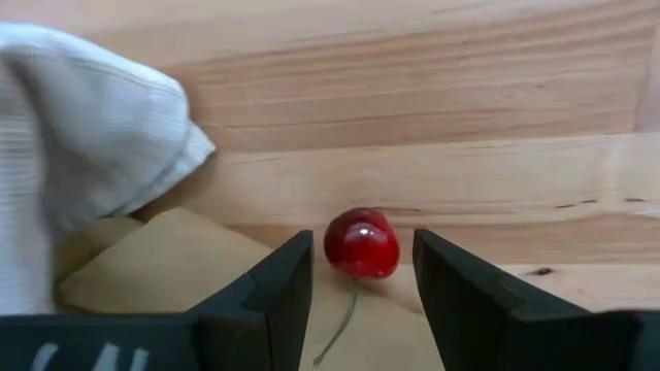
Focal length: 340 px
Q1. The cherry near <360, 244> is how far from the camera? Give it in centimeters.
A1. 10.4 centimeters

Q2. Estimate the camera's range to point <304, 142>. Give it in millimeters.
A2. 111 millimeters

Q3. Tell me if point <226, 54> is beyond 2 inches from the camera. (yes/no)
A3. yes

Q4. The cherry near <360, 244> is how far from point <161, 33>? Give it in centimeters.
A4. 9.4 centimeters

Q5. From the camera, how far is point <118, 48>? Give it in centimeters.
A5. 11.1 centimeters

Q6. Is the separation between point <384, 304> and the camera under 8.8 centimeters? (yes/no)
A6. no

